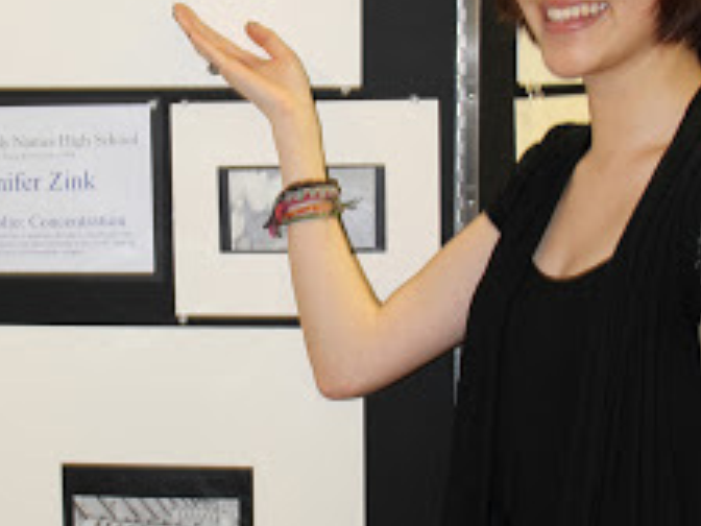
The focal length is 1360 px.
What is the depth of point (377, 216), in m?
1.450
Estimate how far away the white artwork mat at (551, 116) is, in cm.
154.9
